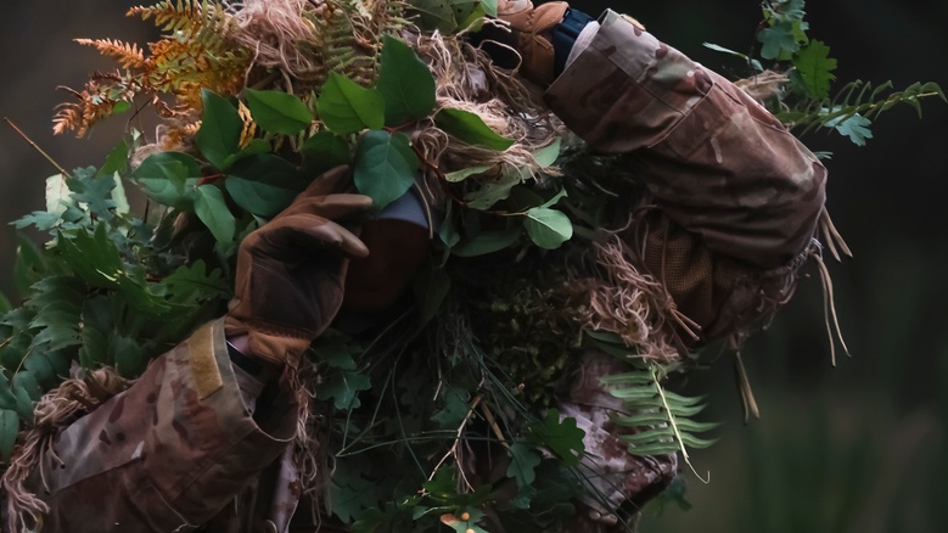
the brown leather glove seen at (296,270) width, estimated: 0.09 metres
the ghillie suit seen at (467,296) distance to camera: 1.82 metres
the camouflage sleeve seen at (697,172) width: 0.15 metres
the camouflage sleeve seen at (697,172) depth: 1.76 metres
